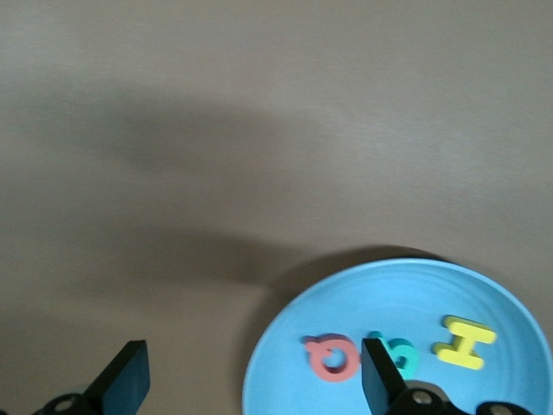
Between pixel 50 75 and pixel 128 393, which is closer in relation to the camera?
pixel 128 393

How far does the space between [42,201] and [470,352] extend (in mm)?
297

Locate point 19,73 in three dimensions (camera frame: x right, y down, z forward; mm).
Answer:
(-155, -81, 219)

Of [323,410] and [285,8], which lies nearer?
[285,8]

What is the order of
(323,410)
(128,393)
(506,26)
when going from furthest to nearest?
(323,410) > (506,26) > (128,393)

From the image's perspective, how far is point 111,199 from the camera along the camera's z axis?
0.759 feet

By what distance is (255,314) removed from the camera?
0.244m

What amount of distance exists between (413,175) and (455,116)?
0.043 m

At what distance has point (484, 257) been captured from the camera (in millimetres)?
234

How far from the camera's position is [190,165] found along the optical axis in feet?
0.744

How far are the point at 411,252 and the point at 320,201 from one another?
0.227 feet

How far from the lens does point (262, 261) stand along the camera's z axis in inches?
9.33

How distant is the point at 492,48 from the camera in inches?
8.32

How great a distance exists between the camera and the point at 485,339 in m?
0.232

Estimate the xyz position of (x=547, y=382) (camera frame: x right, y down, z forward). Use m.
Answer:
(0.170, 0.110, 0.223)

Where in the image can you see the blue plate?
(502, 398)

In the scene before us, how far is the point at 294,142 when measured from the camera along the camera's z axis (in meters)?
0.223

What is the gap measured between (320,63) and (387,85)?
1.67 inches
